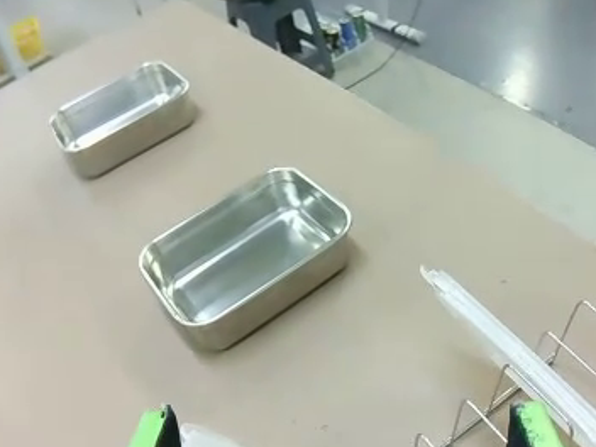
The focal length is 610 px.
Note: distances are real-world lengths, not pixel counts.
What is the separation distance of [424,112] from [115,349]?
6.122ft

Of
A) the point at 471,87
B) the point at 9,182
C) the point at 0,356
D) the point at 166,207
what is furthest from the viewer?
the point at 471,87

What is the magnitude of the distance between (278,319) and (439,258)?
162 millimetres

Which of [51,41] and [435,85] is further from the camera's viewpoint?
[51,41]

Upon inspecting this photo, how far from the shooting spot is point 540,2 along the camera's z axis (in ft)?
8.870

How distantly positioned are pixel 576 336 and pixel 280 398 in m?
0.258

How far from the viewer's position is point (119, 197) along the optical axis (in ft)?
2.397

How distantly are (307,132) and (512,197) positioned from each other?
0.264 meters

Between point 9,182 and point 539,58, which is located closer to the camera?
point 9,182

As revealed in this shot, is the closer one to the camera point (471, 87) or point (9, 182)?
point (9, 182)

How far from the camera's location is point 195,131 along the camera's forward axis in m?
0.794

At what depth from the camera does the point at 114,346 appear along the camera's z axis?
569 mm

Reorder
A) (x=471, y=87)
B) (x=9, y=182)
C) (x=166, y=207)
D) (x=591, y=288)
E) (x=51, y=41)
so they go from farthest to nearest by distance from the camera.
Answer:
1. (x=51, y=41)
2. (x=471, y=87)
3. (x=9, y=182)
4. (x=166, y=207)
5. (x=591, y=288)

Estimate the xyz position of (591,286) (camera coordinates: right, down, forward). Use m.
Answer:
(0.266, 0.057, 0.510)

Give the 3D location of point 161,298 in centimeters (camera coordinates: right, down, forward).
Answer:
(-12.1, 6.7, 53.3)

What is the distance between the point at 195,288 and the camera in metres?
0.601

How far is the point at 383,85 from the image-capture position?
2.409 meters

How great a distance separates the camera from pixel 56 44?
3.381 metres

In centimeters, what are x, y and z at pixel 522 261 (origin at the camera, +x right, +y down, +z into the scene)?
(21.0, 3.5, 54.7)

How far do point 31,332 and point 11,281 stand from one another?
0.093 m

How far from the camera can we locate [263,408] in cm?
49.4

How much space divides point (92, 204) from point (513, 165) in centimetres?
157.2

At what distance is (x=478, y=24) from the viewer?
2.625 m
